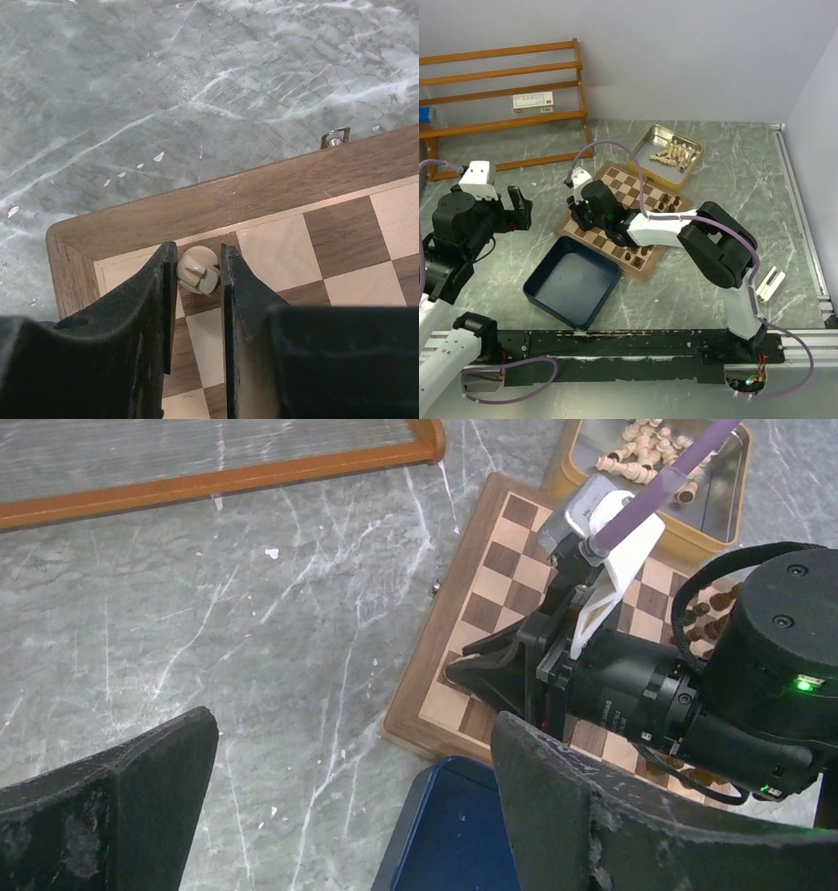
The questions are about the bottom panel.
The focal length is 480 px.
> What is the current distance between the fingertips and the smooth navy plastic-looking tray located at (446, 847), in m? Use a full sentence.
From the fingertips, the distance to the smooth navy plastic-looking tray located at (446, 847) comes to 0.255 metres.
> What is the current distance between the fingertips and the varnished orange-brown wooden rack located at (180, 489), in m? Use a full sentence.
From the fingertips, the distance to the varnished orange-brown wooden rack located at (180, 489) comes to 0.361 metres.
